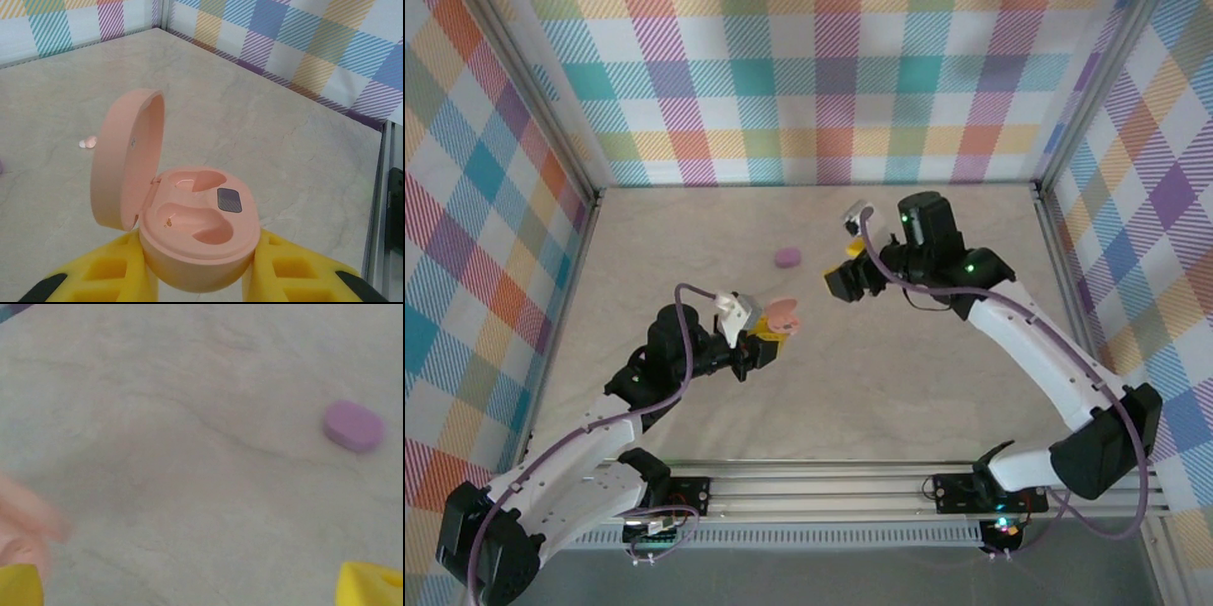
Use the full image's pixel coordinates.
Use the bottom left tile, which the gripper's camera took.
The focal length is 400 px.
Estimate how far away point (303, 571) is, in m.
0.358
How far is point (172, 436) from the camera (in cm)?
46.1
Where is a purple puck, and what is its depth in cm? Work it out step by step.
Pixel: (353, 425)
Edges: (325, 413), (382, 441)
Span in pixels = √((382 − 325)² + (441 − 413)²) = 64 px
Actual span ≈ 6.1 cm
Distance = focal length × actual span ÷ span in pixels = 400 × 6.1 ÷ 64 = 38.1 cm
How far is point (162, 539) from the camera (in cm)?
39.8
